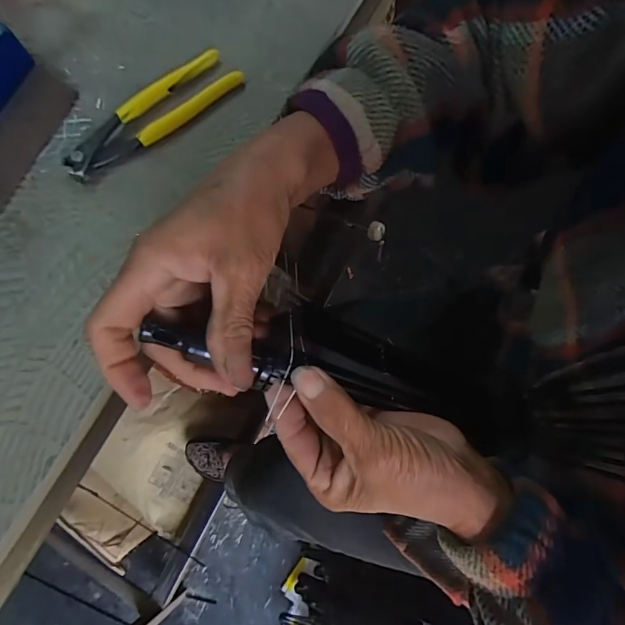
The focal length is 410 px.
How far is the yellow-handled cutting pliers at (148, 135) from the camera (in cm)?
35.0
